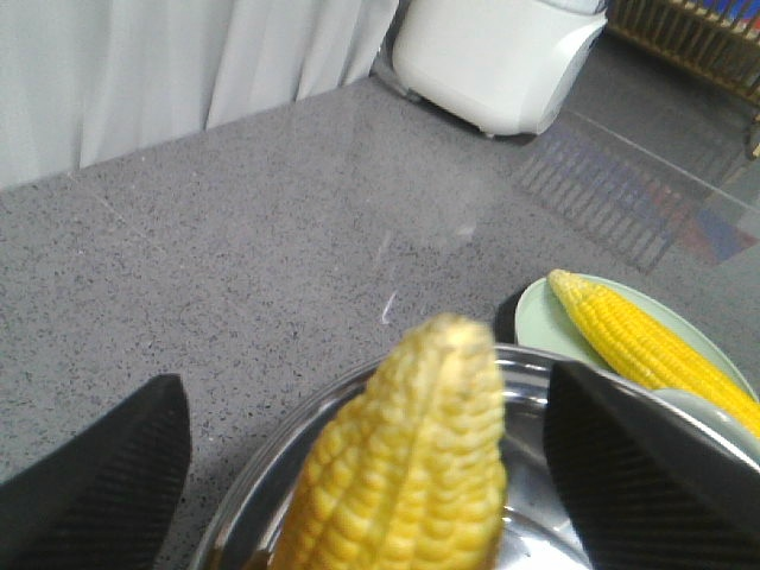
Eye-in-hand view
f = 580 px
Robot gripper question: is the cob located at (401, 483) within 10 mm of the fingertips in a straight line? Yes or no?
Answer:
no
Answer farther or closer: relative to the camera, which way must the cob located at (401, 483) move to reach the green plate located at (544, 327)?
Answer:
farther
quick one: does the cob located at (401, 483) move right or left to get to the green plate located at (544, 327)?
Answer:
right
